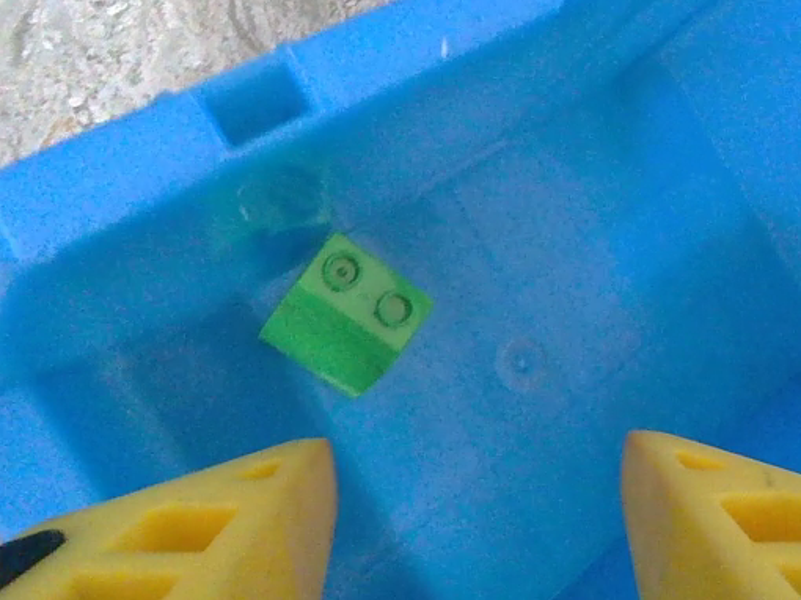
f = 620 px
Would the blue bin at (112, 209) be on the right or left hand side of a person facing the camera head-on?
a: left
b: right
b: right

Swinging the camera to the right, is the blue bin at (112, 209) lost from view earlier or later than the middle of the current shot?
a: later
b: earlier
b: earlier

